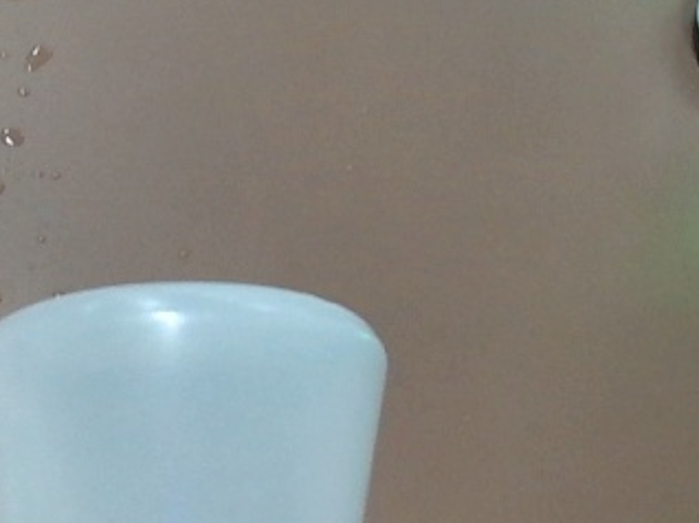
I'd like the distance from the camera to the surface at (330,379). 0.124 metres or so.
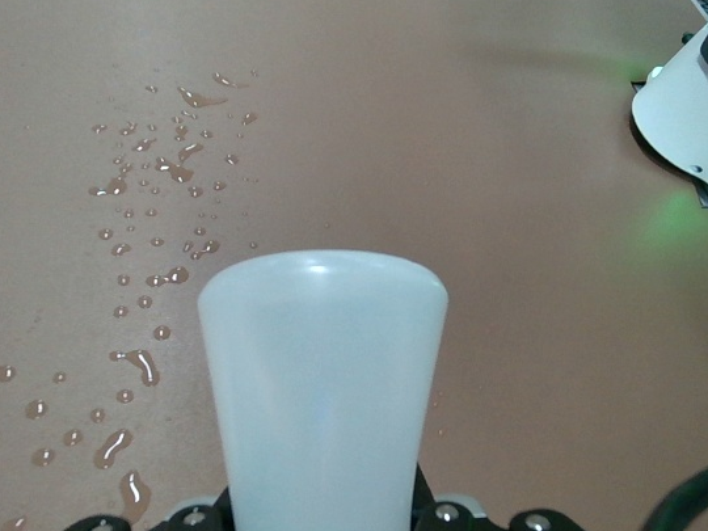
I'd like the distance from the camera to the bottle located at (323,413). 0.113 metres or so.
